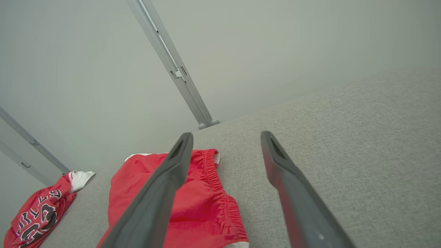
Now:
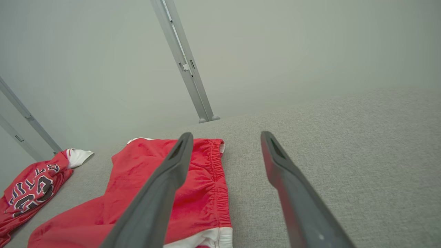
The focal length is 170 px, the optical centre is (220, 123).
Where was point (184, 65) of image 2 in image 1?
[176, 73]
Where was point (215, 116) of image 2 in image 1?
[214, 120]
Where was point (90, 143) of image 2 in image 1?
[94, 162]
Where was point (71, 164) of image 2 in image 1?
[73, 188]
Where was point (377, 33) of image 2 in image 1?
[371, 14]
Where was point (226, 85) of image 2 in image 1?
[221, 87]
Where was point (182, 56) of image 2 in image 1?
[172, 64]
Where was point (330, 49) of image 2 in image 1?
[323, 36]
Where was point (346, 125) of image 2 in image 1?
[346, 119]
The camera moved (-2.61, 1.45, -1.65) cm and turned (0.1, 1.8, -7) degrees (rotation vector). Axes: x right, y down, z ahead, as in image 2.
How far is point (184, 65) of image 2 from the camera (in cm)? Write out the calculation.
In image 1: (176, 73)
Lens distortion: small
With the camera's turn undone = (176, 73) rotated by (-0.1, -1.8, 7) degrees = (177, 68)
Shift in x = 177 − 184 = -7 px, too small to triangulate
Depth by eye ≈ 69.7 cm
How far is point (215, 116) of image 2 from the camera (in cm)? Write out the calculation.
In image 1: (214, 120)
Lens distortion: small
With the camera's turn undone = (214, 120) rotated by (-0.1, -1.8, 7) degrees = (209, 119)
Shift in x = 209 − 215 = -6 px, too small to triangulate
Depth by eye ≈ 79.7 cm
